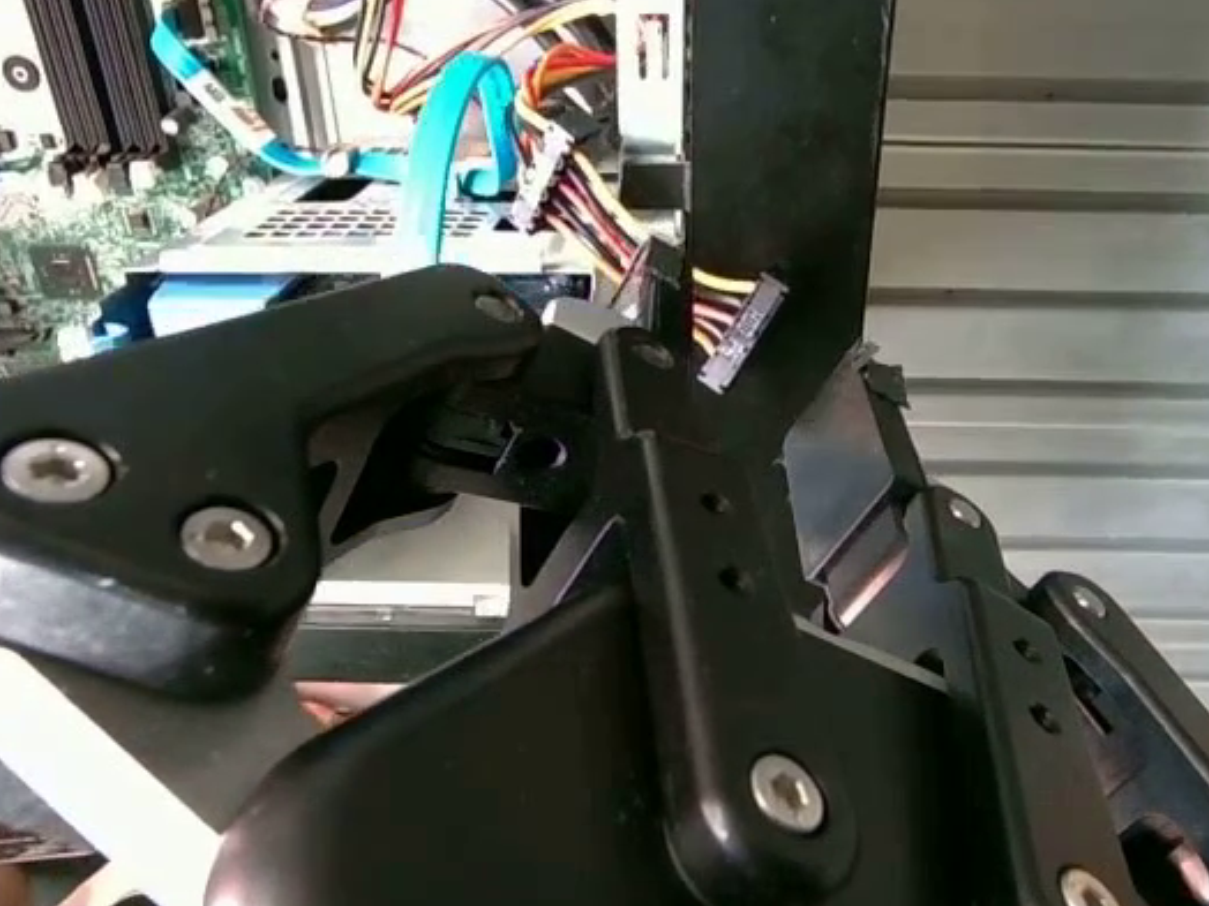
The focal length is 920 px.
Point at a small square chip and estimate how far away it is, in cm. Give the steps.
Location: (63, 268)
Edges: (35, 272), (95, 272)
Size in pixels = 95 - 35 = 60 px
Actual size ≈ 2.4 cm
Depth = focal length × actual size / size in pixels = 920 × 2.4 / 60 = 36.8 cm
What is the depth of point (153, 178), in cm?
31.6
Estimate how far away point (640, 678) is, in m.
0.076
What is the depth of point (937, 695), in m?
0.093
